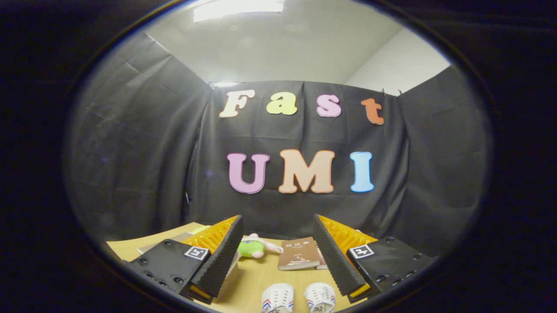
> Pixel (327, 139) vs the thin paperback book near (299, 254): is the first one nearer the camera?
Nope
> What's the depth of the small soft plush toy near (253, 248) in this frame? Reply in plain English.
Roughly 48.1 cm.
> how far away is pixel (355, 65) from the camera in this shot
Reply in plain English.
147.3 cm.
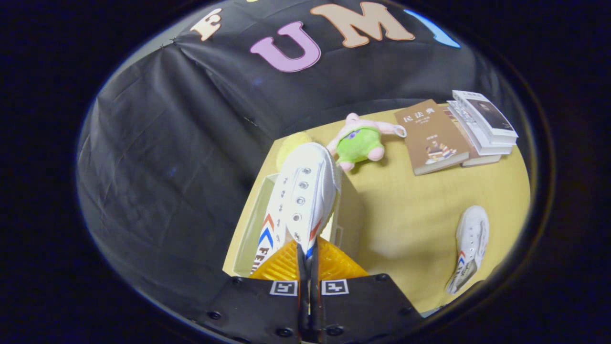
> The yellow-topped bench near (420, 214) vs the plush toy near (361, 142): is the first one nearer the camera?
Yep
> What's the depth of the brown book near (431, 135) in this frame? Reply in plain English.
Roughly 30.9 cm.
> how far away is pixel (406, 104) from the camera in this shot
Reply in plain English.
55.5 cm.
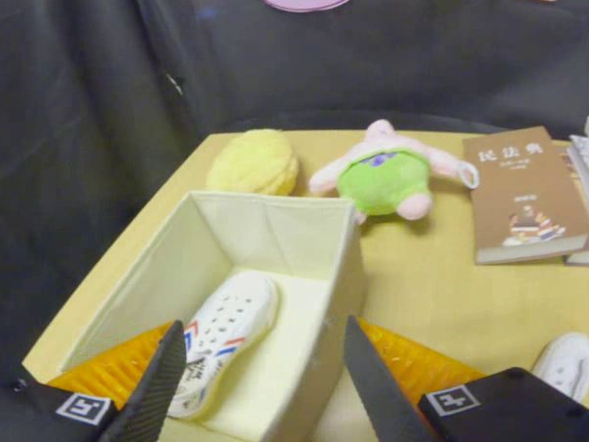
> The open storage box near (308, 246) vs pixel (47, 107): is the first one nearer the camera?
Yep
> What's the depth of the counter near (464, 300) in this frame? Reply in plain English.
Roughly 34.7 cm.
> how far away is pixel (418, 51) from the camera in this shot
Reply in plain English.
57.7 cm.
